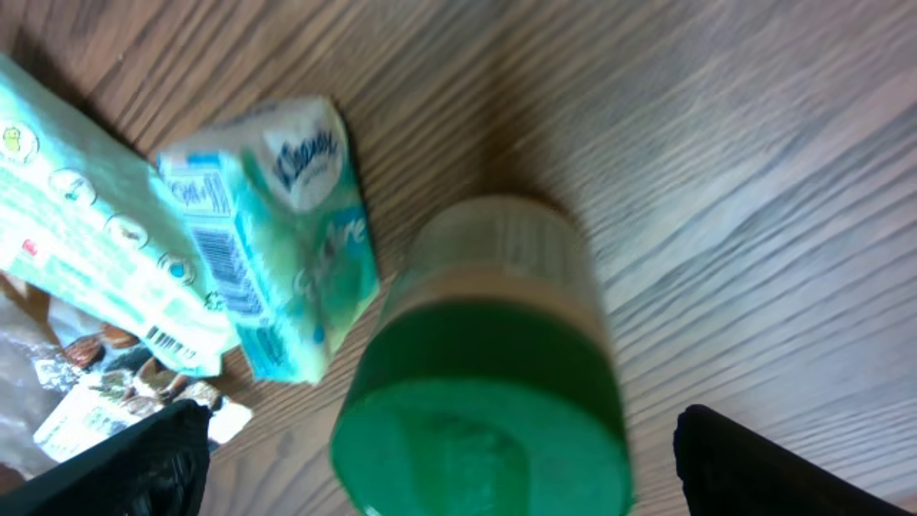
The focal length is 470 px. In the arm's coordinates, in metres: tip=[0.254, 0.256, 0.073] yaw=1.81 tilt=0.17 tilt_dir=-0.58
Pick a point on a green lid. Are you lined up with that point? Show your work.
Green lid: pixel (479, 430)
Going straight down, the gripper lands at: (453, 425)
Offset right in the image ≈ 0.006 m
Offset up in the image ≈ 0.007 m
Image right, in the arm's axes = (cos(yaw), sin(yaw)) = (cos(1.81), sin(1.81)) = (-0.237, 0.972)
Image up, in the arm's axes = (-sin(yaw), cos(yaw)) = (-0.972, -0.237)
Move = offset right * image right + offset up * image up = 0.006 * (-0.237, 0.972) + 0.007 * (-0.972, -0.237) = (-0.008, 0.004) m
Target = tip + move = (0.254, 0.256) + (-0.008, 0.004) = (0.246, 0.260) m
Distance to move = sqrt((-0.008)^2 + 0.004^2) = 0.009 m
Lined up (within 0.02 m)? 0.009 < 0.02, so yes
